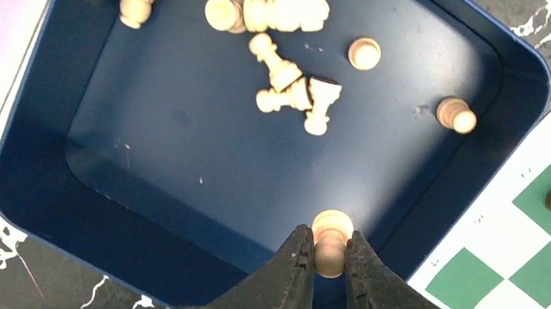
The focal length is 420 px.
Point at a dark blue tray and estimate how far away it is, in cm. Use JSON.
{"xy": [164, 181], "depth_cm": 23.6}
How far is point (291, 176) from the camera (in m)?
0.234
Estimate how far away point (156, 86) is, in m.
0.217
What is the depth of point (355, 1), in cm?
20.2
